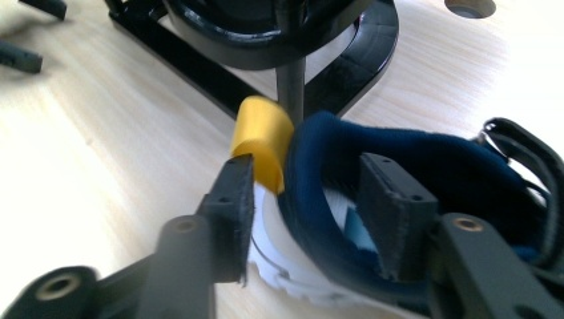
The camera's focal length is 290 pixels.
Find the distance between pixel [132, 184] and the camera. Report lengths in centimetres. About 21.2 centimetres.
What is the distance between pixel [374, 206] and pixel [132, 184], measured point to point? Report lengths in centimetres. About 18.5 centimetres.
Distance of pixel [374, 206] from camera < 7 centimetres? No.
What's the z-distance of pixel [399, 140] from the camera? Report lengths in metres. About 0.149 metres.
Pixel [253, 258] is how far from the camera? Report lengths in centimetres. About 18.0 centimetres.
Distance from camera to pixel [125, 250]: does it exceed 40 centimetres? No.
